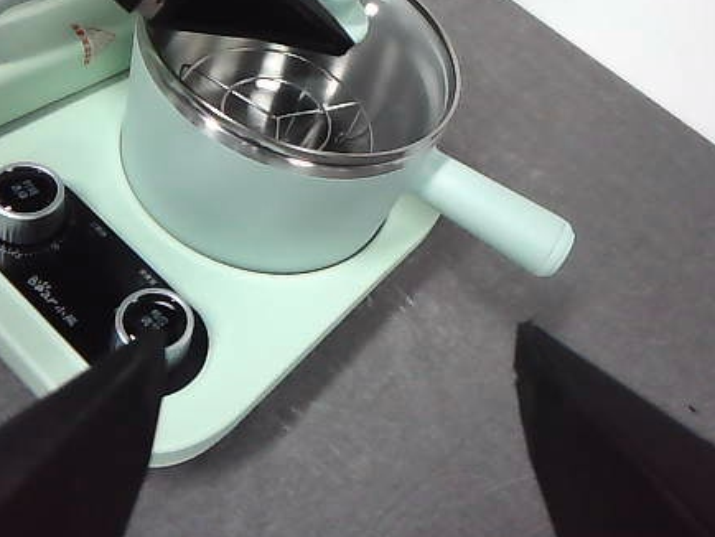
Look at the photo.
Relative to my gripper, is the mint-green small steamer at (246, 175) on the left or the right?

Left

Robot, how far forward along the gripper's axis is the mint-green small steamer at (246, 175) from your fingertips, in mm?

189 mm

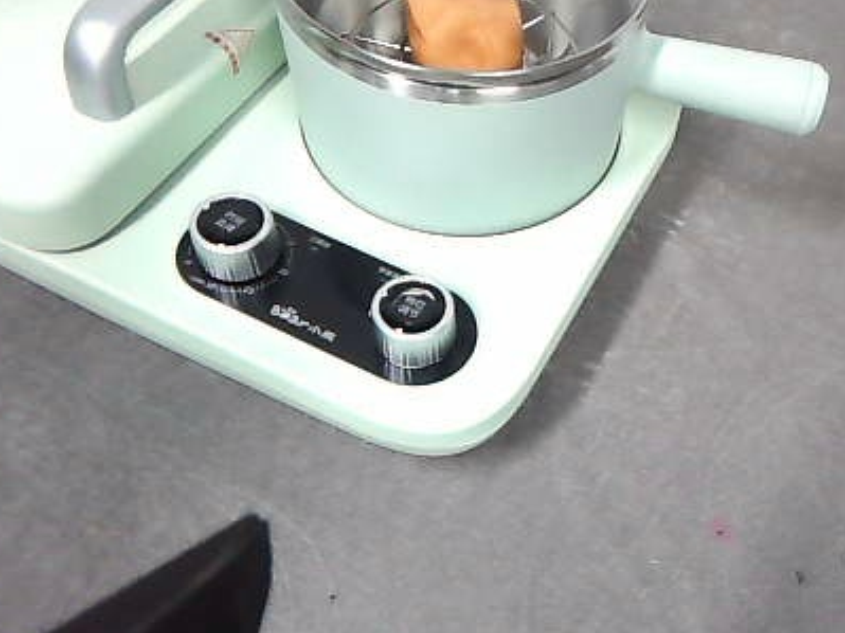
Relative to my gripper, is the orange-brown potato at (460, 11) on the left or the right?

Left

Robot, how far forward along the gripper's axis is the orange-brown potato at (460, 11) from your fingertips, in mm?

308 mm

